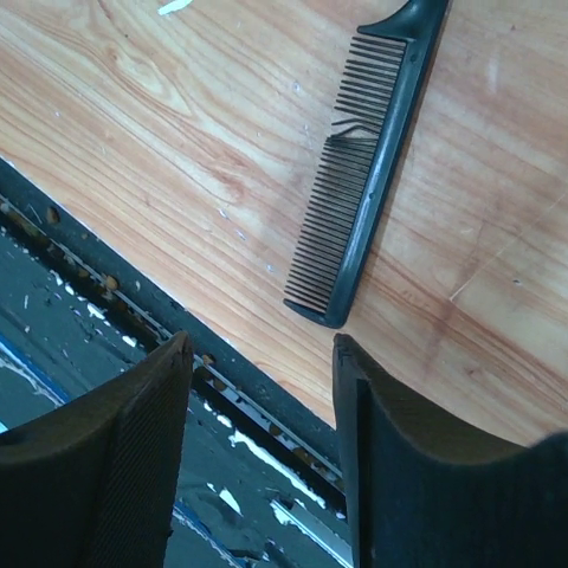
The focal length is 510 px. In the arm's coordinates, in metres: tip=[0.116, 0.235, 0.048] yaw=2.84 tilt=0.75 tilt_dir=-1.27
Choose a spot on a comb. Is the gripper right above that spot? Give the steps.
Comb: pixel (387, 64)
Where the gripper would land: (318, 311)
Offset right in the image ≈ 0.021 m
Offset up in the image ≈ 0.080 m
Image right, in the arm's axes = (cos(yaw), sin(yaw)) = (cos(2.84), sin(2.84)) = (-0.955, 0.297)
Image up, in the arm's axes = (-sin(yaw), cos(yaw)) = (-0.297, -0.955)
Move = offset right * image right + offset up * image up = 0.021 * (-0.955, 0.297) + 0.080 * (-0.297, -0.955) = (-0.044, -0.070) m
New position = tip + move = (0.116, 0.235) + (-0.044, -0.070) = (0.072, 0.165) m
Distance to move = sqrt((-0.044)^2 + (-0.070)^2) = 0.083 m
Lined up (within 0.02 m)? 0.083 >= 0.02, so no
